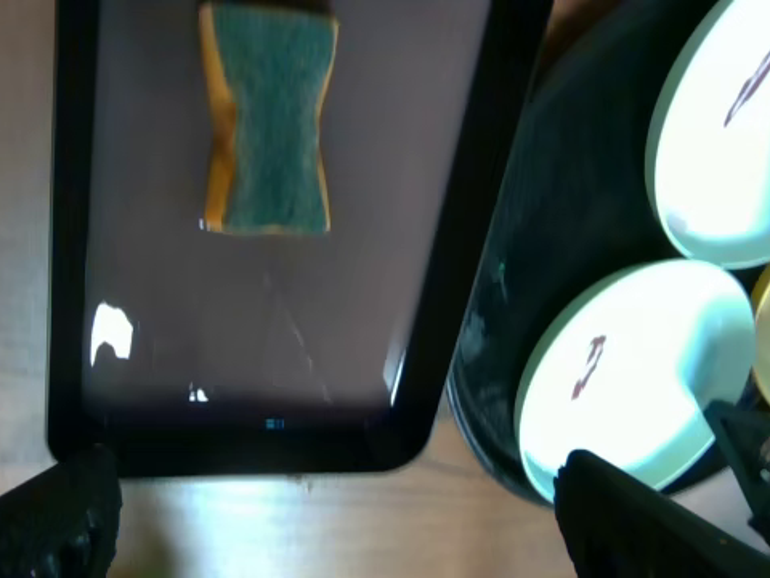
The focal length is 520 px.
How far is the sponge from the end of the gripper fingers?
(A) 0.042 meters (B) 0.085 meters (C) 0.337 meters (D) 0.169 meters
D

